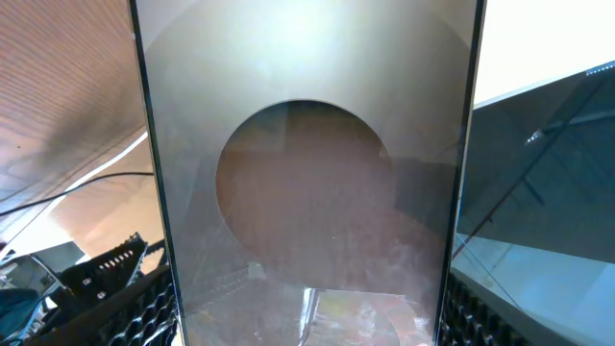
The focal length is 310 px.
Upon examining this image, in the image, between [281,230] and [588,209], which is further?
[588,209]

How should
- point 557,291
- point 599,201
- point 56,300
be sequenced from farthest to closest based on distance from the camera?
point 599,201 → point 557,291 → point 56,300

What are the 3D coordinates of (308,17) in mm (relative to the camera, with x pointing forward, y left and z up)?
(70, 0, 35)

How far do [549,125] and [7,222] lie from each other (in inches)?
134.05

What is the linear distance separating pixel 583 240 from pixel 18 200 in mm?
3059

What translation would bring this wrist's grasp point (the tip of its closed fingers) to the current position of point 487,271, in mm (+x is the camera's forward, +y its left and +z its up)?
(2684, -1593, -846)

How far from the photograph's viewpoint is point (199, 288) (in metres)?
0.091

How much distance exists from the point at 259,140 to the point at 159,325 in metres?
0.060

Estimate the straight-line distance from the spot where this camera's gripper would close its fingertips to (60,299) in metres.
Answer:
0.362

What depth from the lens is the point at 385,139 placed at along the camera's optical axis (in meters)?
0.078

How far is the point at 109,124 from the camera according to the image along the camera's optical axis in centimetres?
44.2

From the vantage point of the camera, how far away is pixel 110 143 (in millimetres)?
501

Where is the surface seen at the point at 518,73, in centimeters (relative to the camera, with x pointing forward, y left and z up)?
(45.6, -30.7, 14.7)

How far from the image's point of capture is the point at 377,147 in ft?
0.258

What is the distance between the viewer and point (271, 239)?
8.7 centimetres

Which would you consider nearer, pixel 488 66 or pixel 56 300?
pixel 56 300

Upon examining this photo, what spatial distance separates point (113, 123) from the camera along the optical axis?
45.2cm

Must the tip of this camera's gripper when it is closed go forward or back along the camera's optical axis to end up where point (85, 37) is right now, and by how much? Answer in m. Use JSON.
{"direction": "forward", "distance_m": 0.179}

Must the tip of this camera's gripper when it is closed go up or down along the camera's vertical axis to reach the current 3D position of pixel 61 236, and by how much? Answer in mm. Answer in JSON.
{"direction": "down", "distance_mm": 117}

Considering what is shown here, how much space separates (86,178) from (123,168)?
10.8 cm

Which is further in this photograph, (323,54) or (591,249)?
(591,249)

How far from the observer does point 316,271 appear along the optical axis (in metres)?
0.089

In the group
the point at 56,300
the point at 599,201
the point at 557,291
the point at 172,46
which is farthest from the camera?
the point at 599,201

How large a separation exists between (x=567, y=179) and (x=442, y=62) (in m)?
3.302

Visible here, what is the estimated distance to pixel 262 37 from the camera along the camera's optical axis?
0.234ft

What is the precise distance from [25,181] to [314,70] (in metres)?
0.497

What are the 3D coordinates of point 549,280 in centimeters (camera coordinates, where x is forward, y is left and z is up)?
(224.1, -173.4, -77.4)
